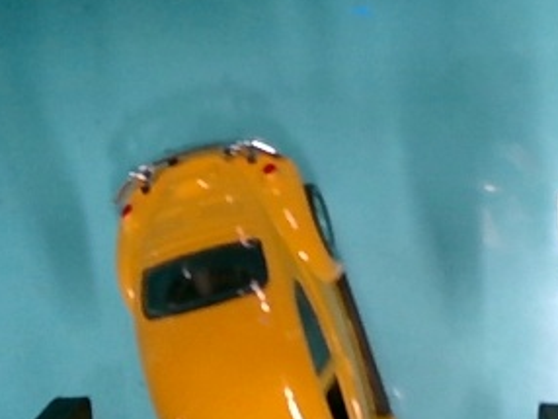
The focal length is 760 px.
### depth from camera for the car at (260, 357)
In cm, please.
14.5

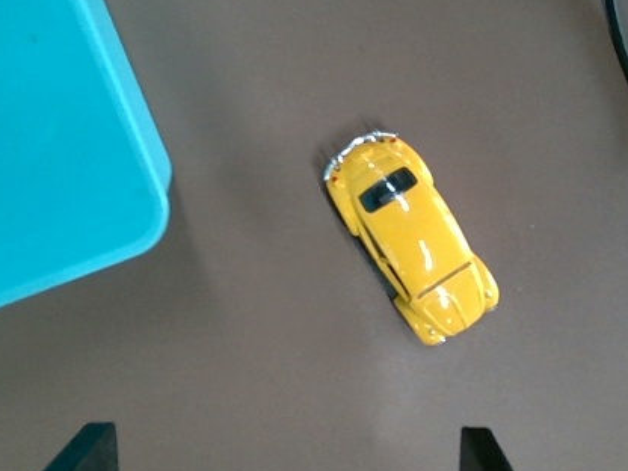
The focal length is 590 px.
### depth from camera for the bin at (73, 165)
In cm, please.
26.6

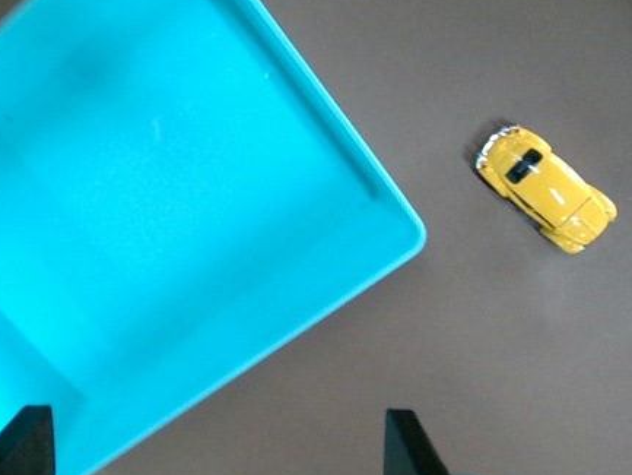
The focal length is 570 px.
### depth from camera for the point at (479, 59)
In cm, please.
40.2

